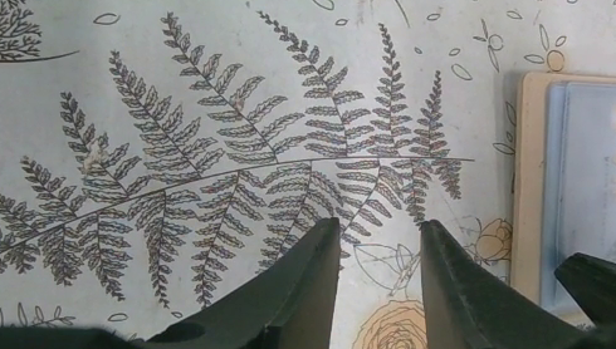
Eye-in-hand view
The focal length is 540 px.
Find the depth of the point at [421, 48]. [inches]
7.8 inches.
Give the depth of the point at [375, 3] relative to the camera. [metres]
The point at [375, 3] sits about 0.191 metres away.
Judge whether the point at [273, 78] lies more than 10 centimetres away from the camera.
Yes
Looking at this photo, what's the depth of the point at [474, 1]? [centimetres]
That's 20.3 centimetres.
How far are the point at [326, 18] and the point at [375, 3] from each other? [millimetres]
Just about 20 millimetres.
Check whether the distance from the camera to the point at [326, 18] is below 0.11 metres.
No
